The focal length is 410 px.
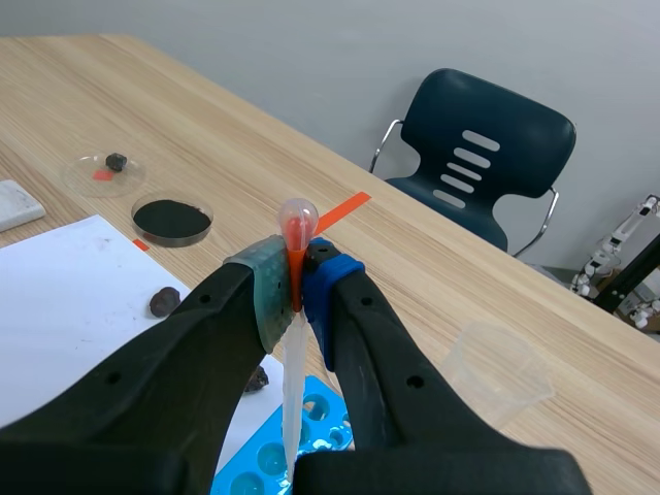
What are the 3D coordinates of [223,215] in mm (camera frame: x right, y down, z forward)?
(-142, -38, 507)

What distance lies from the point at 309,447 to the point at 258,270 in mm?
193

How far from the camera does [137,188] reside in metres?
0.50

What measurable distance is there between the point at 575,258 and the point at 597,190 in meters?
0.39

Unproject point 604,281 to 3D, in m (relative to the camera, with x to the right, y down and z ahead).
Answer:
(1.201, 0.159, 1.783)

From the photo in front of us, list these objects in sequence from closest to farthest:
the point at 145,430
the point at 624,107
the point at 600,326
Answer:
the point at 145,430, the point at 600,326, the point at 624,107

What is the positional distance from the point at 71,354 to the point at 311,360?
0.666 ft

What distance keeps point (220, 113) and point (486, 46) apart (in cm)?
83.3

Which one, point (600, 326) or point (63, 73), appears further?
point (63, 73)

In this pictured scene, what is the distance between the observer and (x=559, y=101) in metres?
1.25

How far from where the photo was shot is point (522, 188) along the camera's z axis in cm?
114.7

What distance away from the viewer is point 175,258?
1.419ft

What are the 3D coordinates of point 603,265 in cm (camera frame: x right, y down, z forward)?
(115.7, 8.6, 172.5)

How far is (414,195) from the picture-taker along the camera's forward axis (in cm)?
125.3

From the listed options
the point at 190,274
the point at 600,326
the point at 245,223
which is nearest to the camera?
the point at 190,274

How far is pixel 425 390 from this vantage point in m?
0.06

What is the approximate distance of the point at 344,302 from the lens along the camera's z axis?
88mm

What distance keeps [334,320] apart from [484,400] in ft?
0.83

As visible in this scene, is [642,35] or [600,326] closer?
[600,326]

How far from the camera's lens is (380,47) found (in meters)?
1.12

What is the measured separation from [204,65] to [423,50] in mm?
621

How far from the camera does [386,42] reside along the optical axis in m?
1.12

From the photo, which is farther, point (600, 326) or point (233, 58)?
point (233, 58)
